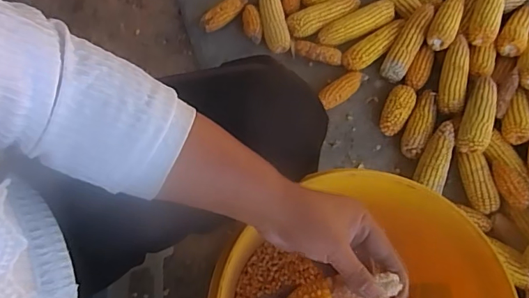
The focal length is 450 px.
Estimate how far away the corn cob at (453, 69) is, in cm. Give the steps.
Opposite edges: (461, 33), (448, 115)
Actual span ≈ 15.7 cm
Span in the image = √((461 − 448)² + (115 − 33)²) = 83 px
Distance = focal length × actual span / span in the image = 450 × 15.7 / 83 = 85.1 cm
